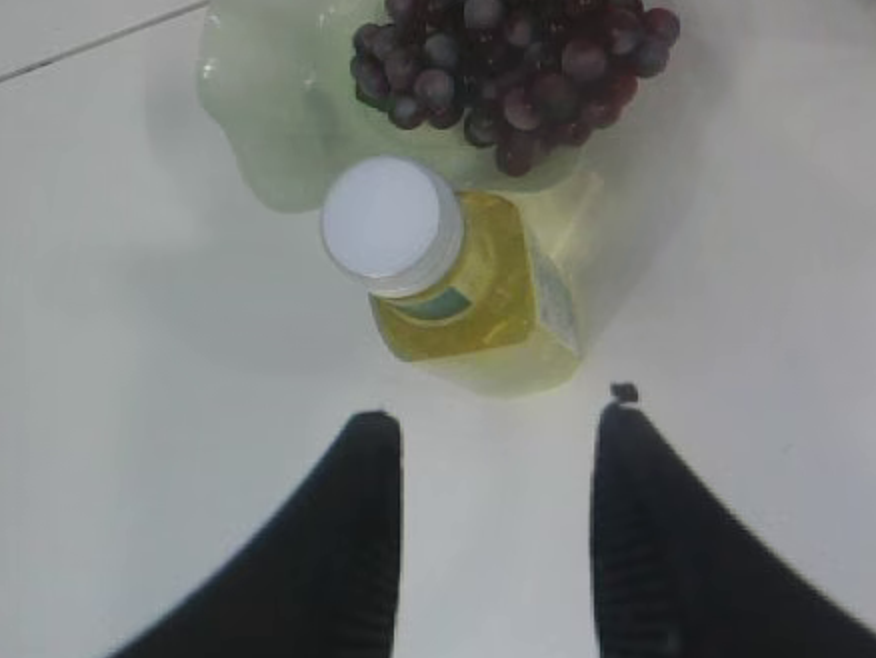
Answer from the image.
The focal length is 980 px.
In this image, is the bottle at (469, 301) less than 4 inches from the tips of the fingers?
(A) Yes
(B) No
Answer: B
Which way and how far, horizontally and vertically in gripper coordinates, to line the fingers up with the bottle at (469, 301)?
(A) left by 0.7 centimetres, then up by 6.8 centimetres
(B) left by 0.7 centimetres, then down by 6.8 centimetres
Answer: B
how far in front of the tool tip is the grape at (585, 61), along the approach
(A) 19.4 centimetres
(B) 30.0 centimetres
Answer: B
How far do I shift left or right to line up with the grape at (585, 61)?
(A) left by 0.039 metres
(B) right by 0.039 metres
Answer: B
